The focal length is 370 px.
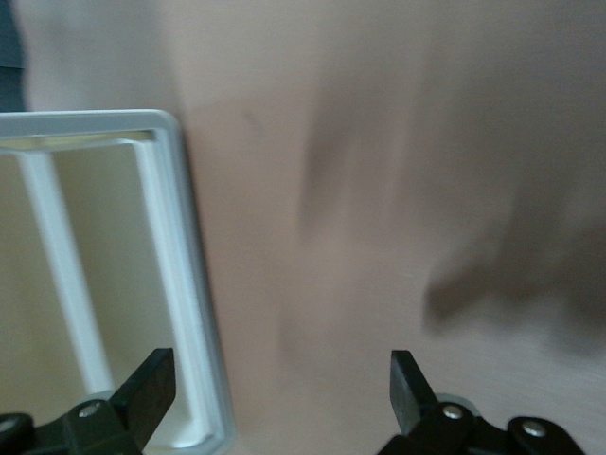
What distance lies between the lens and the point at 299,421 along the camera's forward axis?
247 mm

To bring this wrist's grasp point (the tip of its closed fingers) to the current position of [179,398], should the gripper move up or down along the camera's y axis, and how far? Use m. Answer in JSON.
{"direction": "down", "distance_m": 0.081}

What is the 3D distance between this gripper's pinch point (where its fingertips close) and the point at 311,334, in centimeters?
5.5

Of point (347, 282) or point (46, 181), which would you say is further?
point (46, 181)

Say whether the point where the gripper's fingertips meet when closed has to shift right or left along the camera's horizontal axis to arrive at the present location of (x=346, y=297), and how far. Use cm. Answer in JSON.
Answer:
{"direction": "right", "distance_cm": 3.1}

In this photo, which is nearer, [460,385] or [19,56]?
[460,385]

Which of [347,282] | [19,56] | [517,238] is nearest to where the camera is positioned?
[517,238]

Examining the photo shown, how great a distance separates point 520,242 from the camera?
0.415ft

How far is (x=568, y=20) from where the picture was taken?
104 millimetres

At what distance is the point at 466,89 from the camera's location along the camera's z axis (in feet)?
0.42

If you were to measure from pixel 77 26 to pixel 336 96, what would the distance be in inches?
12.92

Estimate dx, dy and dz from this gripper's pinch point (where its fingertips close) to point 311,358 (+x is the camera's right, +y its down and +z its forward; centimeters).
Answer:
(1.3, 1.5, 5.9)

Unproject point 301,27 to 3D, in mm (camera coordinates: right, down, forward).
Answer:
(-2, -95, 170)

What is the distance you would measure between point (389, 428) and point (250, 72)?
0.672 feet

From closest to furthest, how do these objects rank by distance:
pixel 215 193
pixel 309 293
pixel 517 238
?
pixel 517 238 → pixel 309 293 → pixel 215 193

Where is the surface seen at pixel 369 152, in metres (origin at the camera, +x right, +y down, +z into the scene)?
(0.028, -0.035, 0.161)

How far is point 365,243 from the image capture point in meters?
0.17

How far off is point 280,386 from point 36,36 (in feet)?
1.64

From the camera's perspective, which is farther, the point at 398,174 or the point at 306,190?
the point at 306,190

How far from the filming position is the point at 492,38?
0.387 ft

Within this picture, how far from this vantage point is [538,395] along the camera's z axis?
13.4 centimetres

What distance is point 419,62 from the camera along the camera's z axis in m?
0.14

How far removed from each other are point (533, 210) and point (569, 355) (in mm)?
51

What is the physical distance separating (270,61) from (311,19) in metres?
0.03

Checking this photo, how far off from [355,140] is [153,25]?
192mm

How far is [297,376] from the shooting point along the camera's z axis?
0.778ft

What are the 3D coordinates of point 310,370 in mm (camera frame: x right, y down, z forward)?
(3, 86, 227)
